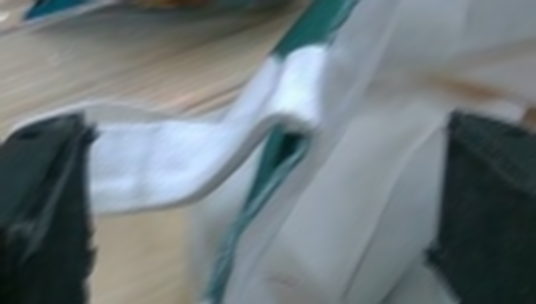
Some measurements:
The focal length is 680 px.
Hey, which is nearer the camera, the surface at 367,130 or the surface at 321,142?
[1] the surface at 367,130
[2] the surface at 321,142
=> 2
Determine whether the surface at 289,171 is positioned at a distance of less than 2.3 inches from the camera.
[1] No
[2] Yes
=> 1
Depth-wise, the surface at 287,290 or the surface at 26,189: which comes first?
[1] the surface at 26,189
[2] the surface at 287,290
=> 1
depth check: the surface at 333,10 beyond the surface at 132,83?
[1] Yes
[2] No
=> 2
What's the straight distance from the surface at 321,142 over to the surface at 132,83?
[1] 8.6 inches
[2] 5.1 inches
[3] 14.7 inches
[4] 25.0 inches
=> 1
